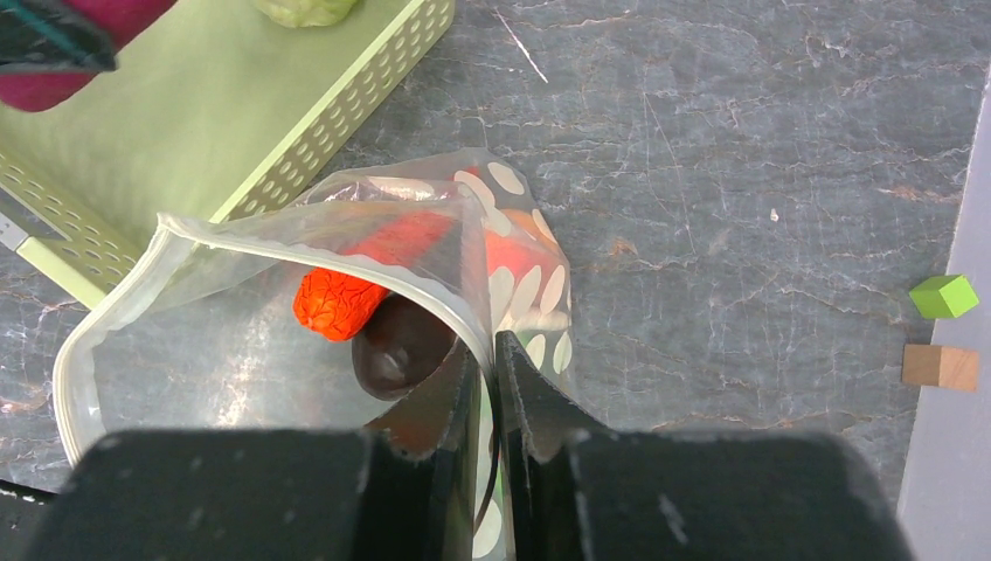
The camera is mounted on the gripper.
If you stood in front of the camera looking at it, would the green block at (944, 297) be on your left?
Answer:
yes
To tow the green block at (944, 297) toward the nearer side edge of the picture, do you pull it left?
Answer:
no
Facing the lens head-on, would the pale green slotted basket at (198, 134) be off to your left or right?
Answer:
right
